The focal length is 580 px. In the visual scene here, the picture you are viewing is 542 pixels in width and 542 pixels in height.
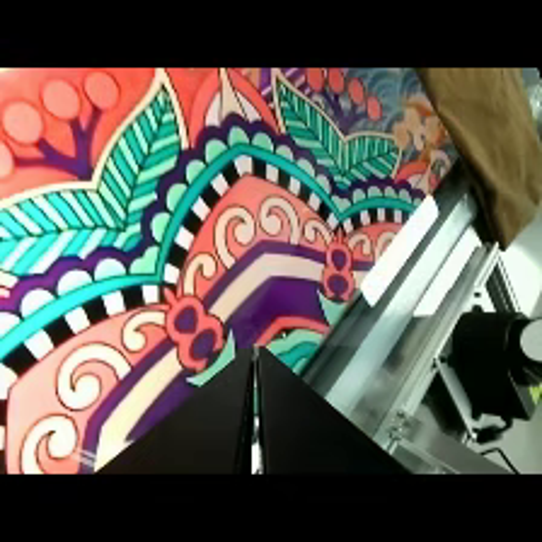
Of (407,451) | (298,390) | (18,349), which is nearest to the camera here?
(298,390)

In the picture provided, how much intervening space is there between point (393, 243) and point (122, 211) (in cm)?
38.6

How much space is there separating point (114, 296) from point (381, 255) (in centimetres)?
37.1

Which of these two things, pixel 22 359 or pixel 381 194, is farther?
pixel 381 194

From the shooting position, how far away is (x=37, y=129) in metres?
0.445

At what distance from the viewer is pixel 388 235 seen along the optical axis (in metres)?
0.740

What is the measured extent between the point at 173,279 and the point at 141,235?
49 millimetres

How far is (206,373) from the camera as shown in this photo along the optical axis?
539mm

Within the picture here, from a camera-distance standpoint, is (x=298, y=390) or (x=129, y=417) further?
(x=129, y=417)

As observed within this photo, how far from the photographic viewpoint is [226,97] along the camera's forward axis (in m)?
0.571

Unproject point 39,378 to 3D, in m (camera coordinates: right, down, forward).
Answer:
(-0.048, 0.022, 0.132)

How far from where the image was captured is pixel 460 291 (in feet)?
2.653

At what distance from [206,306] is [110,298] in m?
0.100

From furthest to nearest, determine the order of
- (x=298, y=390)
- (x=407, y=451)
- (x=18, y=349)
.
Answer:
(x=407, y=451) → (x=18, y=349) → (x=298, y=390)

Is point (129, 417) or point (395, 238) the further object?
point (395, 238)

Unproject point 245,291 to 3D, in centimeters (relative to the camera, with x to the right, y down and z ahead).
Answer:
(-0.7, 1.2, 57.8)

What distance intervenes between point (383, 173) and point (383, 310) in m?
0.177

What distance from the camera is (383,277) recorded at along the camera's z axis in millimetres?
727

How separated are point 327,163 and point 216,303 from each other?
0.756 feet

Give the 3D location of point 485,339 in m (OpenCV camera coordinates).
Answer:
(0.293, 0.076, 0.733)

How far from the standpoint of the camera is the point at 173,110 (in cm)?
52.8

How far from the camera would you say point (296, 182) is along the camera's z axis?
0.635 meters

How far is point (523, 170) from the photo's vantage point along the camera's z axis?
96.3cm
